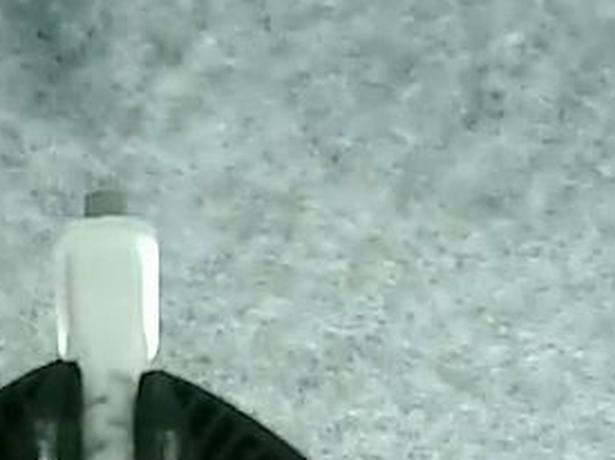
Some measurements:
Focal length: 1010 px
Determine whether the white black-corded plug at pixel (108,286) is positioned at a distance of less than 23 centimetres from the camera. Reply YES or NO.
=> YES.
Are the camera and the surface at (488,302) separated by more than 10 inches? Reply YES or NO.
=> NO.
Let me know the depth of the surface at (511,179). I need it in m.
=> 0.188
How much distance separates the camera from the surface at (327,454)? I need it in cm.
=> 21.7
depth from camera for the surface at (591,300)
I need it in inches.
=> 7.9
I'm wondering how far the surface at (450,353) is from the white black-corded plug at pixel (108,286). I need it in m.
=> 0.094
